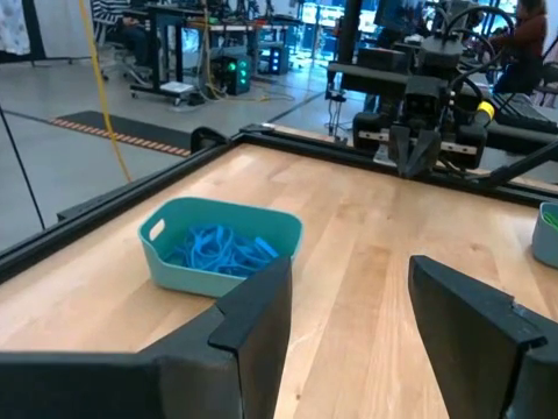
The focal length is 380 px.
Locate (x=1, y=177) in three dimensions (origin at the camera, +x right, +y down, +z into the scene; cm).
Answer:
(-170.2, -19.7, 247.9)

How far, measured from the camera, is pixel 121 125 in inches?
140.15

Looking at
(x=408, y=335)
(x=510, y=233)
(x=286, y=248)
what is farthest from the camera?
(x=510, y=233)

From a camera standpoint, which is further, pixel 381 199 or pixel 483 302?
pixel 381 199

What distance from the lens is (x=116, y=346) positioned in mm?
315

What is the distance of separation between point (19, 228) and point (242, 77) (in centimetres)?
370.1

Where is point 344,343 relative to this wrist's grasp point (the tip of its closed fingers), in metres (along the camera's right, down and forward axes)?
(0.040, 0.102, 0.229)

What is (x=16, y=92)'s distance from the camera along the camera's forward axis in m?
4.183

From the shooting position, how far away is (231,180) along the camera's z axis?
63.9cm

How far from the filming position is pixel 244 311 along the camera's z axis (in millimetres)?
71

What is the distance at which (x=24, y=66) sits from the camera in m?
5.332

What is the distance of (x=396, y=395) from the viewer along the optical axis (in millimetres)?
291

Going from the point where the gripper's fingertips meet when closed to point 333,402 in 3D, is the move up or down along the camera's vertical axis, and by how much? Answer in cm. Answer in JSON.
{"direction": "down", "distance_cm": 12.7}

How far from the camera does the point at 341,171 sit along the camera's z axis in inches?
28.69

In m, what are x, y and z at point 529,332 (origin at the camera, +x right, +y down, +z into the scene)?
(0.042, 0.021, 0.059)

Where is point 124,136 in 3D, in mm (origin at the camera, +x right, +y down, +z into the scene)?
(-1276, -607, 3279)

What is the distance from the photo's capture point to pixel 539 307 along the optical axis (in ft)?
1.327

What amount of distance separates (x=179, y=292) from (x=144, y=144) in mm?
3006

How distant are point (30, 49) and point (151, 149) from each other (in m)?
3.358

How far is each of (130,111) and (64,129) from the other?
0.790m

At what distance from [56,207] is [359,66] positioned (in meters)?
1.901

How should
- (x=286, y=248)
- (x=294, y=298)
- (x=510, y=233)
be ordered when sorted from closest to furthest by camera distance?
(x=294, y=298), (x=286, y=248), (x=510, y=233)

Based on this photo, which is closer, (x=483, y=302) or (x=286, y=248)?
(x=483, y=302)

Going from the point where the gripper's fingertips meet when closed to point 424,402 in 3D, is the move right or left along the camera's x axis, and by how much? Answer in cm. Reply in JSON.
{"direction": "right", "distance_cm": 9.6}

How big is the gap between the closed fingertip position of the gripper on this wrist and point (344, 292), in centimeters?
30.8

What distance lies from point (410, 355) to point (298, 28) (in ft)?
18.747

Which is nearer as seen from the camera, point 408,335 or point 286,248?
point 408,335
